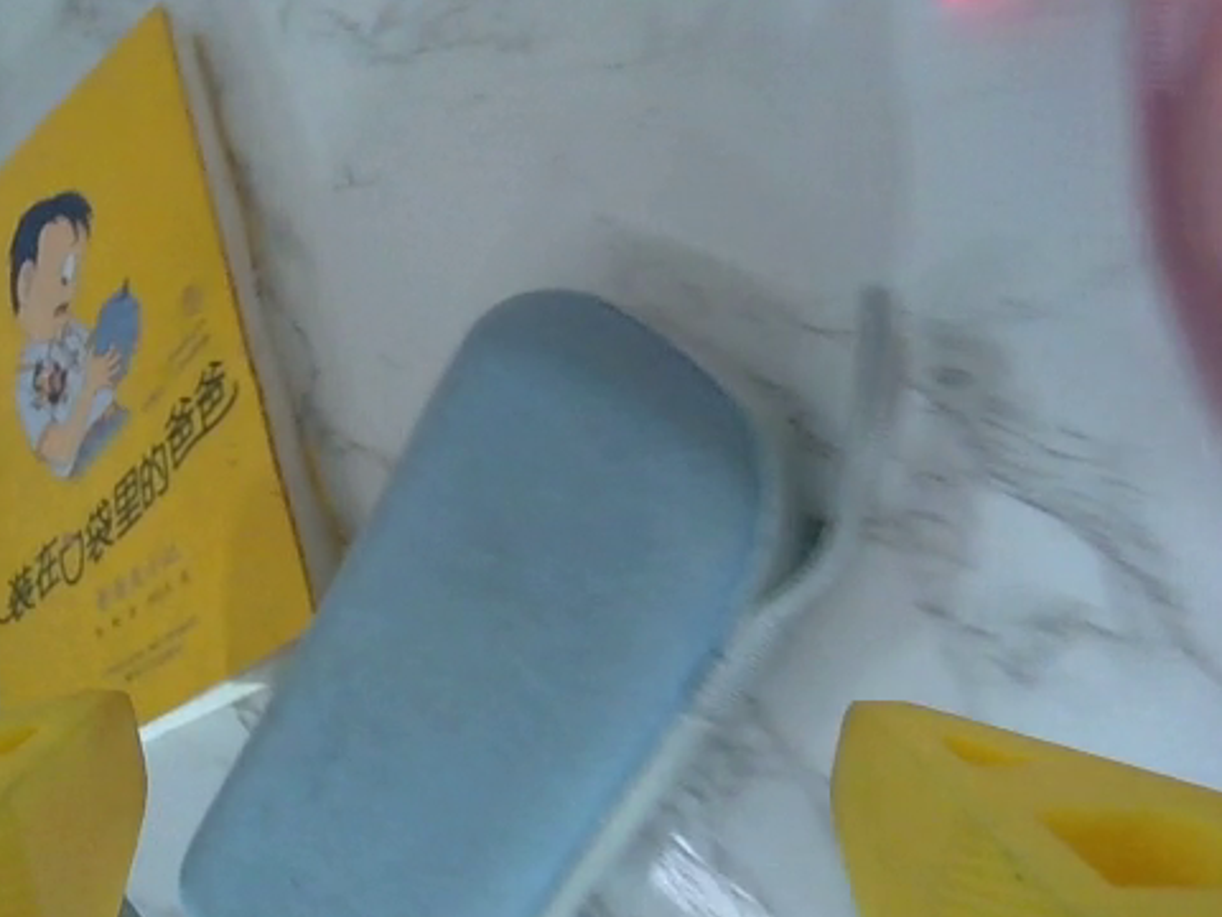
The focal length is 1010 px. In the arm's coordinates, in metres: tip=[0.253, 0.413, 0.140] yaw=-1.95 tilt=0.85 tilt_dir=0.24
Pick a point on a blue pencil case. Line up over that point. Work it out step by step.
Blue pencil case: at (510, 635)
Where the gripper would land: (845, 672)
Offset right in the image ≈ -0.051 m
Offset up in the image ≈ 0.007 m
Image right, in the arm's axes = (cos(yaw), sin(yaw)) = (cos(-1.95), sin(-1.95)) = (-0.370, -0.929)
Image up, in the arm's axes = (-sin(yaw), cos(yaw)) = (0.929, -0.370)
Move = offset right × image right + offset up × image up = -0.051 × (-0.370, -0.929) + 0.007 × (0.929, -0.370) = (0.025, 0.045) m
Target = tip + move = (0.253, 0.413) + (0.025, 0.045) = (0.278, 0.458) m
Length of the move = √(0.025² + 0.045²) = 0.051 m
Lined up already (within 0.02 m)? 0.051 ≥ 0.02, so no
